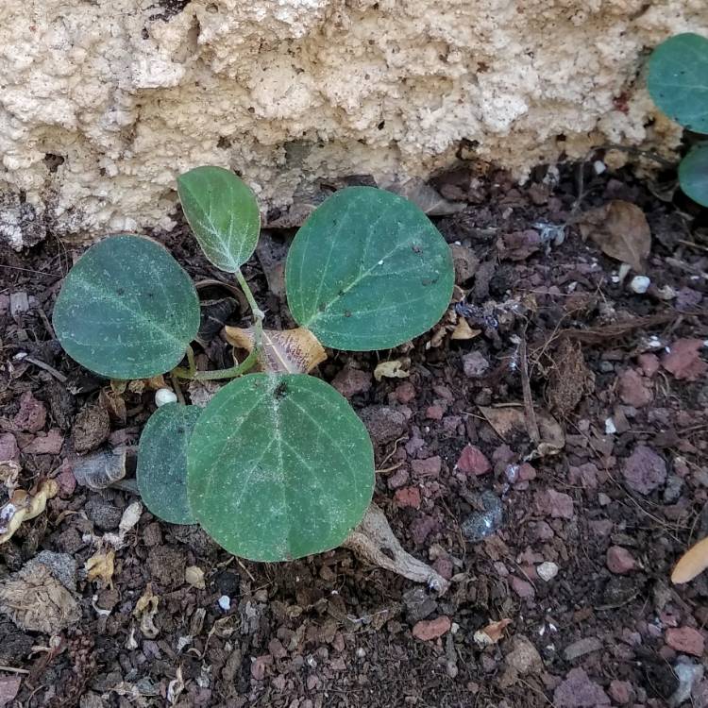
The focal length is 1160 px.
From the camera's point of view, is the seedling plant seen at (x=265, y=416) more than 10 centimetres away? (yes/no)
Yes
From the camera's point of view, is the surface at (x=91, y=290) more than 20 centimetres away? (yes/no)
Yes
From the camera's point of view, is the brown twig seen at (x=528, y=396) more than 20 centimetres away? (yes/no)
Yes
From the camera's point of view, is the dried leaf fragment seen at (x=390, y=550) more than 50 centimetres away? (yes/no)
No
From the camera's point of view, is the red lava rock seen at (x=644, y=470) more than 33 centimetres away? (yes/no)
No
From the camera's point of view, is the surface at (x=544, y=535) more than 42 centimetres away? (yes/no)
No
